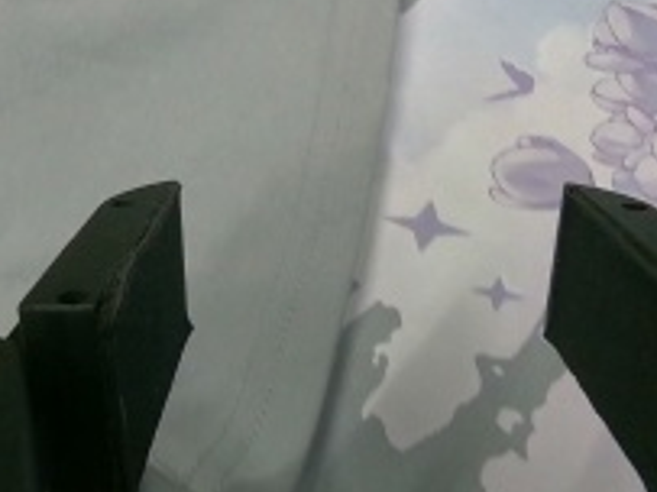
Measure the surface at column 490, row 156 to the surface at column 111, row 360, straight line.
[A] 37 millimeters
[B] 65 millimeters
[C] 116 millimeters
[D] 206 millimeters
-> C
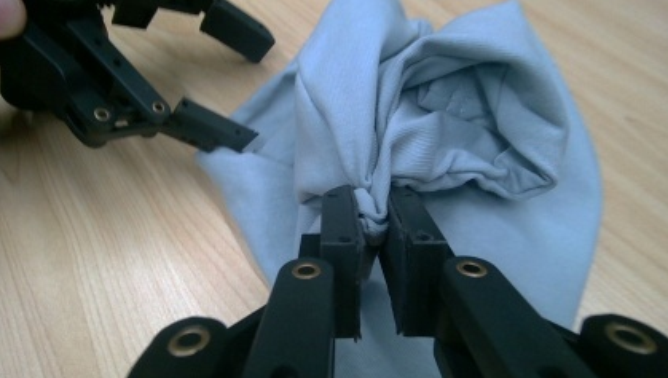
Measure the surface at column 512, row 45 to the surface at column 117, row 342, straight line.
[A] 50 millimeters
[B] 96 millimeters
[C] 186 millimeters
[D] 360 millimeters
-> C
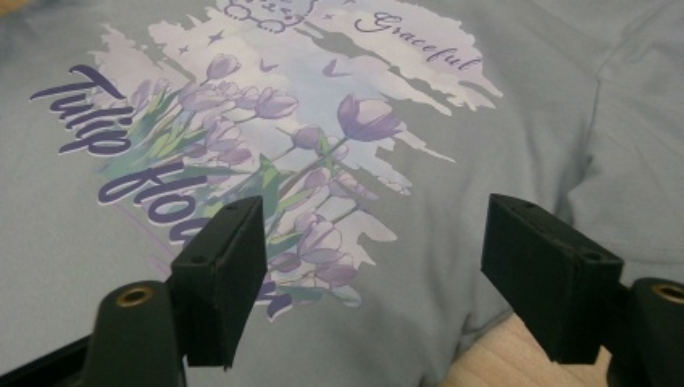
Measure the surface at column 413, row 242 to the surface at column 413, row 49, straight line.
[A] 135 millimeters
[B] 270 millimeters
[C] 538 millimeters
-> A
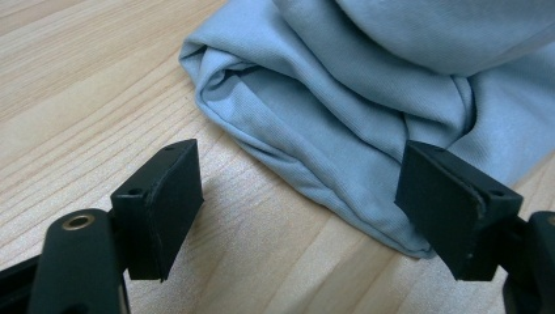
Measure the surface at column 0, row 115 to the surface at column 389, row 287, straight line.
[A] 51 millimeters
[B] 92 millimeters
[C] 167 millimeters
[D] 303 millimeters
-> C
